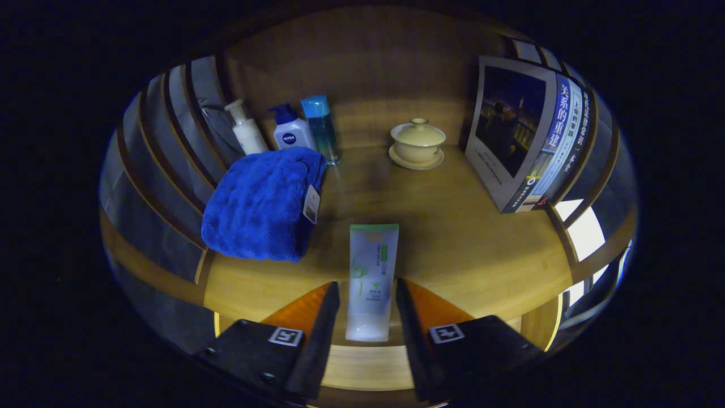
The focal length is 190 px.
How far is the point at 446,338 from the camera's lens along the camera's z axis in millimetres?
57

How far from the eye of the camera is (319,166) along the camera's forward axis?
11.45 inches

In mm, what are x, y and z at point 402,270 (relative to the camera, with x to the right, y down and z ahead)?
(39, 78, 203)

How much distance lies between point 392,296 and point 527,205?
0.848ft

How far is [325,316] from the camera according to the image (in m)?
0.094

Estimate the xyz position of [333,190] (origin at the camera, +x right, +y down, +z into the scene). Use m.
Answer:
(-0.059, -0.040, 0.303)

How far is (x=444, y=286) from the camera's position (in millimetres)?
182

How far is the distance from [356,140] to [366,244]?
272 millimetres

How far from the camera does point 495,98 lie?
16.4 centimetres

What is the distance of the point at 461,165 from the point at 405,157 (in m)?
0.117

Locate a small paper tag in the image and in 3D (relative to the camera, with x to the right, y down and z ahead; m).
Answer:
(311, 204), at (-0.081, -0.011, 0.252)

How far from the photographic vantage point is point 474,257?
0.199m

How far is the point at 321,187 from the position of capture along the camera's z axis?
311 millimetres

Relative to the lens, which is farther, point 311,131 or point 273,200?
point 311,131

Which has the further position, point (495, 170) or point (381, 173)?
point (381, 173)

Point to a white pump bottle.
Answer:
[247, 131]

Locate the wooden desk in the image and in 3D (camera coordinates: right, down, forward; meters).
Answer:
[453,243], at (0.108, 0.047, 0.217)

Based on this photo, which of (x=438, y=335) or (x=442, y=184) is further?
(x=442, y=184)

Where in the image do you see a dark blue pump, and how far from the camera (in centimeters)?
(290, 130), 28.4 centimeters

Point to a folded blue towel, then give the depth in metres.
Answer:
(263, 204), 0.215 metres

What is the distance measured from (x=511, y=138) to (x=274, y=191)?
0.327m

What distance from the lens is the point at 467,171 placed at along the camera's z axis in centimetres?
30.3

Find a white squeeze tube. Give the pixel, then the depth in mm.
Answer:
(371, 280), 176 mm
